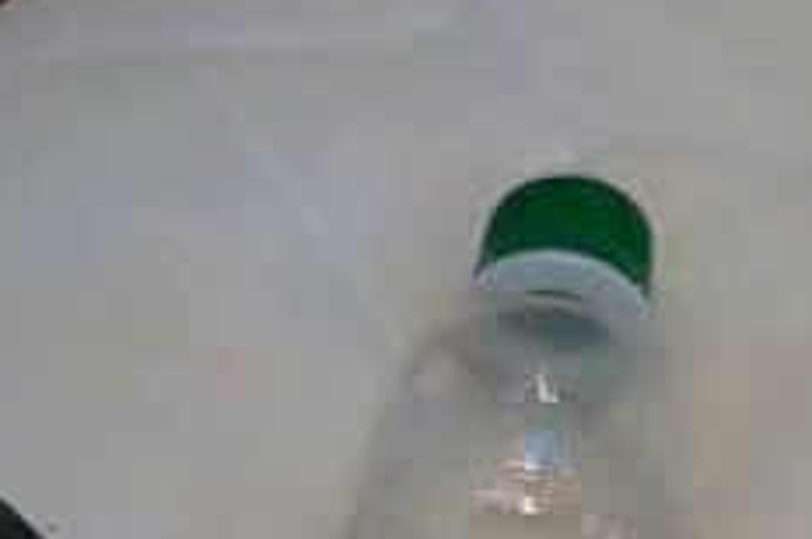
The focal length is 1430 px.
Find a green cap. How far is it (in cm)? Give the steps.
Pixel: (572, 215)
Opposite edges: (490, 215), (652, 240)
Size in the image = sqrt((652 - 490)^2 + (240 - 215)^2) = 164 px
Actual size ≈ 2.9 cm
Distance from the camera = focal length * actual size / size in the image = 1430 * 2.9 / 164 = 25.3 cm
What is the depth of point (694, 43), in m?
0.291
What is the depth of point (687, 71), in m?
0.287
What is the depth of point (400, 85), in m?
0.283
